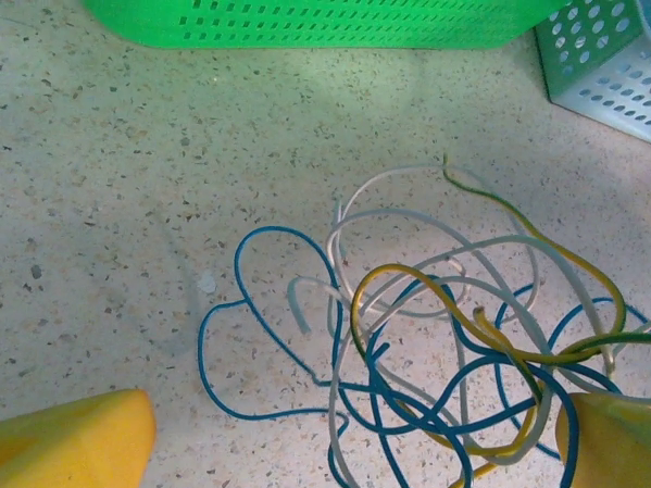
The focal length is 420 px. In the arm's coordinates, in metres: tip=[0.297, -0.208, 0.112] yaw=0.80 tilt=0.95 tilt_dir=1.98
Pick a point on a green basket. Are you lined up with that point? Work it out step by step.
Green basket: pixel (179, 24)
Where the gripper would land if it went straight down: (244, 420)
Gap right in the picture: about -0.053 m
Gap up in the picture: about 0.165 m
Picture right, in the arm's axes = (cos(yaw), sin(yaw)) = (cos(0.80), sin(0.80)) = (0.697, 0.717)
Picture up, in the arm's axes = (-sin(yaw), cos(yaw)) = (-0.717, 0.697)
Move = gap right * picture right + gap up * picture up = -0.053 * (0.697, 0.717) + 0.165 * (-0.717, 0.697) = (-0.155, 0.077) m
Target = tip + move = (0.297, -0.208) + (-0.155, 0.077) = (0.142, -0.131) m
Distance to move = sqrt((-0.155)^2 + 0.077^2) = 0.173 m
Lined up (within 0.02 m)? 0.173 >= 0.02, so no
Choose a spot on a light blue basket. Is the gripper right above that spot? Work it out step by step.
Light blue basket: pixel (620, 57)
Where the gripper would land if it went straight down: (244, 420)
Gap right in the picture: about 0.229 m
Gap up in the picture: about 0.245 m
Picture right, in the arm's axes = (cos(yaw), sin(yaw)) = (cos(0.80), sin(0.80)) = (0.697, 0.717)
Picture up, in the arm's axes = (-sin(yaw), cos(yaw)) = (-0.717, 0.697)
Move = gap right * picture right + gap up * picture up = 0.229 * (0.697, 0.717) + 0.245 * (-0.717, 0.697) = (-0.016, 0.335) m
Target = tip + move = (0.297, -0.208) + (-0.016, 0.335) = (0.281, 0.127) m
Distance to move = sqrt((-0.016)^2 + 0.335^2) = 0.335 m
Lined up (within 0.02 m)? 0.335 >= 0.02, so no
